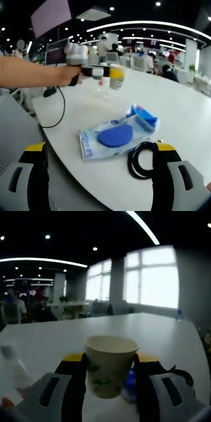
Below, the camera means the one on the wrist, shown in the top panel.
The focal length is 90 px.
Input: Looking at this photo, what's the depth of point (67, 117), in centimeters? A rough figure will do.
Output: 35
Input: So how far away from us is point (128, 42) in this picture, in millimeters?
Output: 2924
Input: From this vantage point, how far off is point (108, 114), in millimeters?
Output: 372
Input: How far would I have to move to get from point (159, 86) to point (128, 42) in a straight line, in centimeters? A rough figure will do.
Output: 322
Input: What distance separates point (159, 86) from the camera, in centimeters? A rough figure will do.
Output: 66
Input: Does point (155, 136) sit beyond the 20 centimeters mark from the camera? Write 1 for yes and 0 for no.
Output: 1
